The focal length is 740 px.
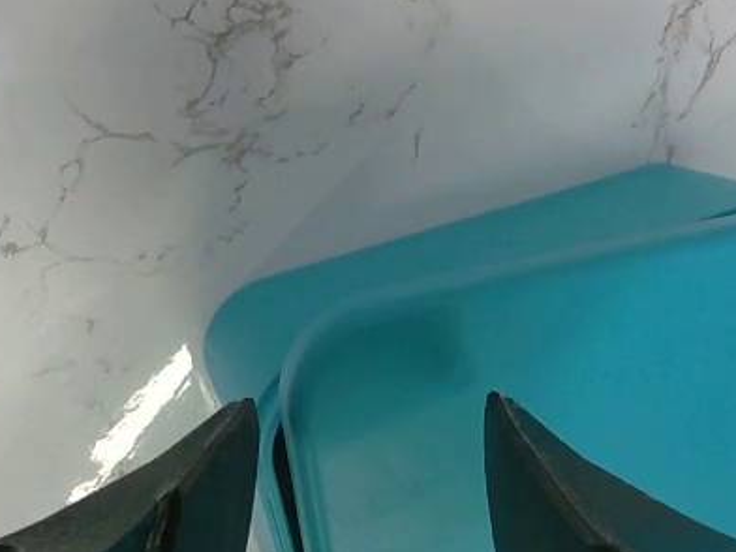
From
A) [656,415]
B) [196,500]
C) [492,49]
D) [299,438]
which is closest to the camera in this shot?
[196,500]

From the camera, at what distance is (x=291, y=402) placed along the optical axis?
0.483 feet

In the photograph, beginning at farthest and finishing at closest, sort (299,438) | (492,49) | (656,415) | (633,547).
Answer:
(492,49), (656,415), (299,438), (633,547)

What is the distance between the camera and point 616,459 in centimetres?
17.4

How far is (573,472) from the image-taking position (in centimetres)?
10.2

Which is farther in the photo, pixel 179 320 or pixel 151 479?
pixel 179 320

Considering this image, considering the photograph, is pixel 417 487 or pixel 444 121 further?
pixel 444 121

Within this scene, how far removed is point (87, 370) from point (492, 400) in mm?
116

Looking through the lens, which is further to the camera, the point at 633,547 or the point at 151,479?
the point at 151,479

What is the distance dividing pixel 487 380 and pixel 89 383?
112mm

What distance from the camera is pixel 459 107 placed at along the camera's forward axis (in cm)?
22.1

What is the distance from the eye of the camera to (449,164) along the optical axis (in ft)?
0.739

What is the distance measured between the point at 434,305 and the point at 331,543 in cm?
5.5

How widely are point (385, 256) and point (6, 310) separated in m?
0.102

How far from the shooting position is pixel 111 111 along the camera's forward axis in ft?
0.605

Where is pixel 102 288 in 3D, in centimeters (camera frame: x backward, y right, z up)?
(-19.6, -7.0, -0.3)

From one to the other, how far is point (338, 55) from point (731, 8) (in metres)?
0.141

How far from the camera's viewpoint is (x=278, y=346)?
172mm

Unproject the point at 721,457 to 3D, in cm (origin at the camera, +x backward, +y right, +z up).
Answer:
(-18.5, 9.1, -4.7)

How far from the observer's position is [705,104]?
0.844ft

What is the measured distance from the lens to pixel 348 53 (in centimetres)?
20.3

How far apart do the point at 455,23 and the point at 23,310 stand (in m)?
0.141

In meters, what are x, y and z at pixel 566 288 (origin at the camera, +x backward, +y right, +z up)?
(-0.160, 0.043, -0.003)
